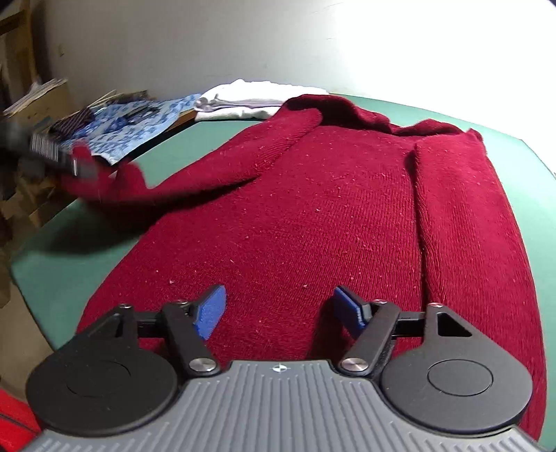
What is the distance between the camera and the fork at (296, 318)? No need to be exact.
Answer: not in this picture
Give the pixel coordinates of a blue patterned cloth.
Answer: (132, 125)
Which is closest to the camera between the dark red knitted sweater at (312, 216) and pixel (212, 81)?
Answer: the dark red knitted sweater at (312, 216)
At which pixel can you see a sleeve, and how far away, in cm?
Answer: (181, 184), 22 centimetres
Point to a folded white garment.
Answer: (243, 101)
